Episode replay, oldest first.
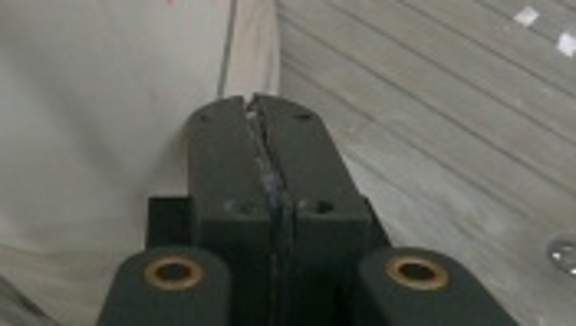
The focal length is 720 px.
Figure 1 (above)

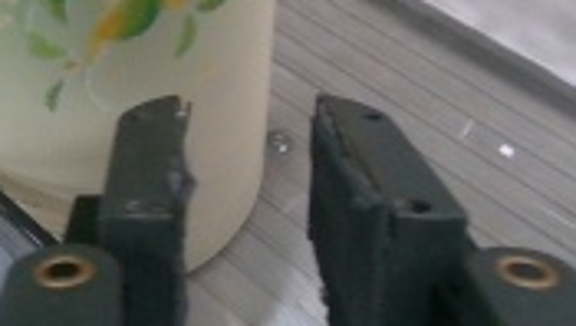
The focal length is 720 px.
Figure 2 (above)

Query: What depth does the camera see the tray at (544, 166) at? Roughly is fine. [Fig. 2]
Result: 22 cm
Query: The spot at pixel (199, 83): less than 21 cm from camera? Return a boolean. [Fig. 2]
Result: true
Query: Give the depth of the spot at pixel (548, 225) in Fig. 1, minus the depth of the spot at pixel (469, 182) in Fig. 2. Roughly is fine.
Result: -6 cm
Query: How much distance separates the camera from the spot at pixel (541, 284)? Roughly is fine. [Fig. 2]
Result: 7 cm
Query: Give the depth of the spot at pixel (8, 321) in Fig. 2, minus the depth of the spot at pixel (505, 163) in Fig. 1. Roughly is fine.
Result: -10 cm
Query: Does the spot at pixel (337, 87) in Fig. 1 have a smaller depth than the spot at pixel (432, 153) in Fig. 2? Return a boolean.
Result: true
